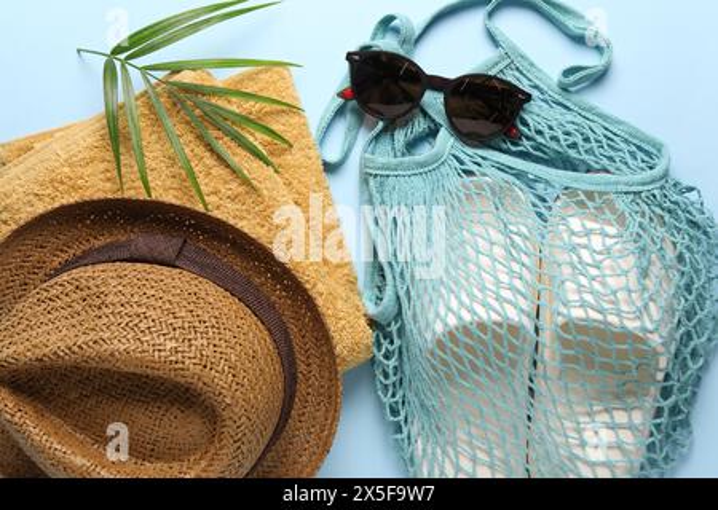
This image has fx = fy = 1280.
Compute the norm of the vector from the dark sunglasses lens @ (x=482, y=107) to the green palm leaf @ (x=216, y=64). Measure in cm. about 21.4 centimeters
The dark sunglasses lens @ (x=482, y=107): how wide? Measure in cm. about 5.1 centimeters
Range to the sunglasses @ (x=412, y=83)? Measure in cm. about 102.4 centimeters
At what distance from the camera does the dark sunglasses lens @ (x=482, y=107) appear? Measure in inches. about 39.9 inches
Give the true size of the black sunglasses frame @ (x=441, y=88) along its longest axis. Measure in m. about 0.141 meters
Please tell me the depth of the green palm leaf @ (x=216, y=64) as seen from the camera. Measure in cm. about 102.0 centimeters
